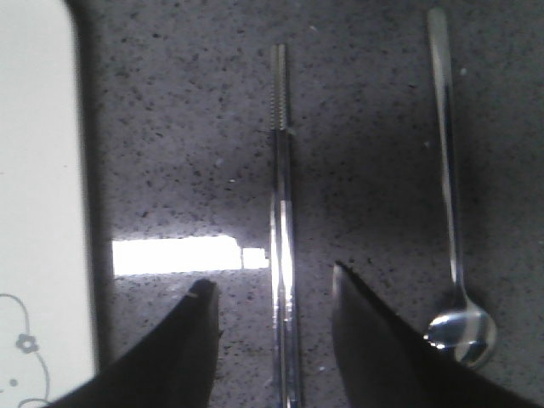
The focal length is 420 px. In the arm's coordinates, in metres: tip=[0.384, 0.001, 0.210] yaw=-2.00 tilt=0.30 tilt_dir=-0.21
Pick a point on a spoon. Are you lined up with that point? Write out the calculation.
Spoon: at (461, 331)
Spot straight below the gripper: (290, 244)
Offset right in the picture ≈ 0.085 m
Offset up in the picture ≈ -0.047 m
Picture right, in the arm's axes = (cos(yaw), sin(yaw)) = (cos(-2.00), sin(-2.00)) = (-0.416, -0.909)
Picture up, in the arm's axes = (-sin(yaw), cos(yaw)) = (0.909, -0.416)
Move = offset right · picture right + offset up · picture up = 0.085 · (-0.416, -0.909) + (-0.047) · (0.909, -0.416) = (-0.078, -0.058) m
New position = tip + move = (0.384, 0.001) + (-0.078, -0.058) = (0.306, -0.057) m
Length of the move = √((-0.078)² + (-0.058)²) = 0.097 m
Lined up (within 0.02 m)? 0.097 ≥ 0.02, so no
